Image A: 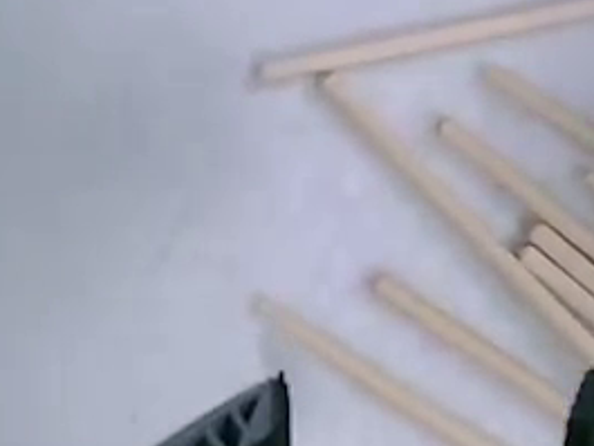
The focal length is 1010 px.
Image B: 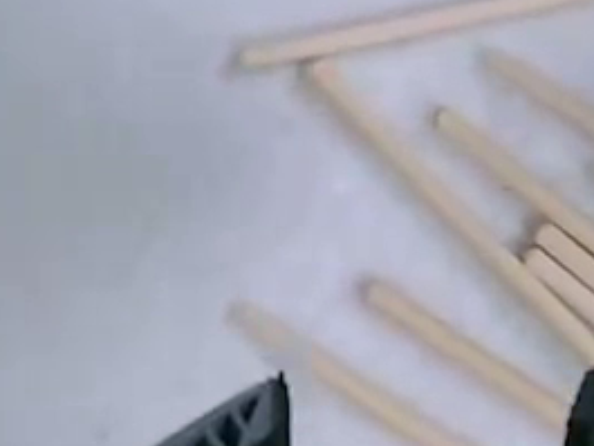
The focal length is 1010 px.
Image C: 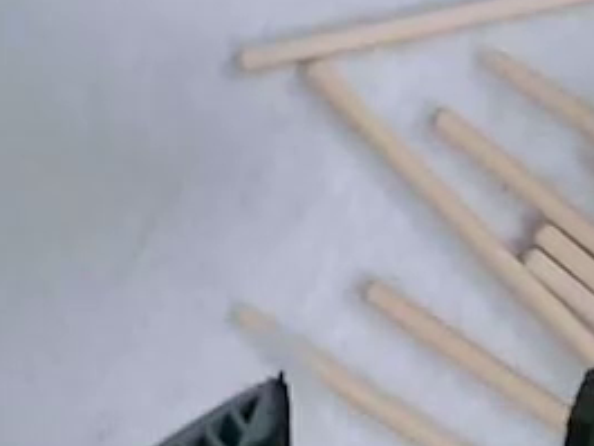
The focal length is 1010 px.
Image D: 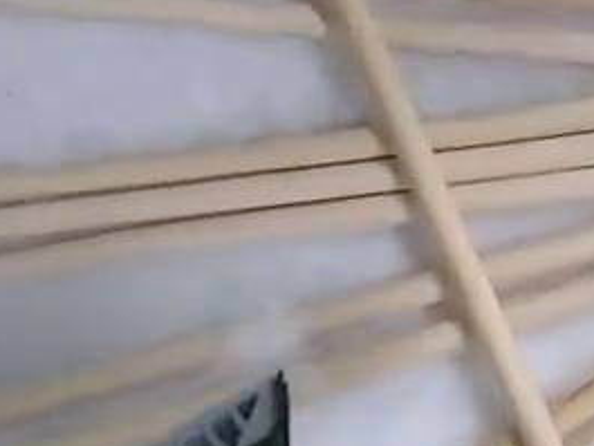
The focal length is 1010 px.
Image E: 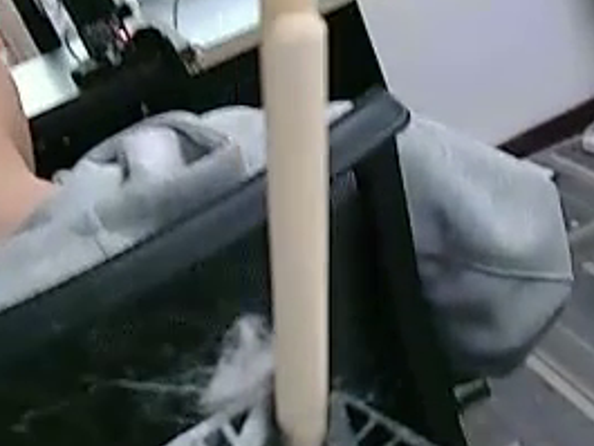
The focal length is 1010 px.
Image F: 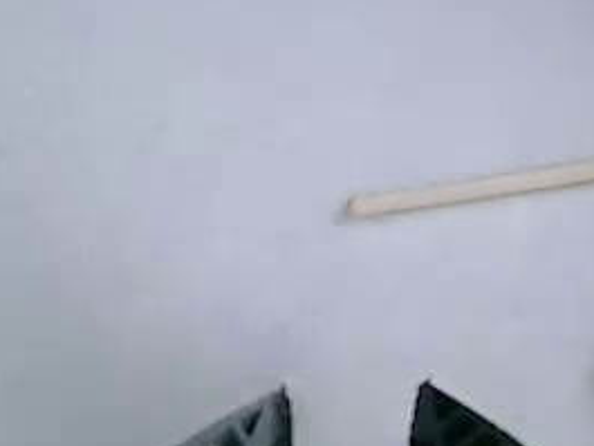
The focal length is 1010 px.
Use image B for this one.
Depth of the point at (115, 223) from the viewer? 22.3 centimetres
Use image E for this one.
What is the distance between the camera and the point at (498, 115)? 239.0 centimetres
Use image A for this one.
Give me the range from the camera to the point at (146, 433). 23.6 centimetres
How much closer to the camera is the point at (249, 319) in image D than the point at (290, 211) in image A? 5.1 centimetres
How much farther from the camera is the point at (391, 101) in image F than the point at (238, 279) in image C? 6.4 centimetres
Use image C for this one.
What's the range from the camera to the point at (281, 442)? 12.1 centimetres
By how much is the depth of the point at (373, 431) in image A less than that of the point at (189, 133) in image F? 6.1 centimetres
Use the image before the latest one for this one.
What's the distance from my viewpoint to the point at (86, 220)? 59.4 centimetres
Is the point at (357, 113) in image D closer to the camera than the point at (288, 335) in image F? yes
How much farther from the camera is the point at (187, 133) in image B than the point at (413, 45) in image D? 4.8 centimetres
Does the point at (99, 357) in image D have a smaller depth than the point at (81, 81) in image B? yes
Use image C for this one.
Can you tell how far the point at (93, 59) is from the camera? 23.0 centimetres
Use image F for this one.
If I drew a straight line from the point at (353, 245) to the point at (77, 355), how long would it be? 7.4 centimetres
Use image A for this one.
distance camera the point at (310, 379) 23.3 centimetres
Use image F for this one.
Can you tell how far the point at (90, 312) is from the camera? 26.3 centimetres
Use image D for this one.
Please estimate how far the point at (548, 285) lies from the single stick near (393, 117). 4.0 centimetres
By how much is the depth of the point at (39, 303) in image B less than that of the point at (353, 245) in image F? 3.5 centimetres
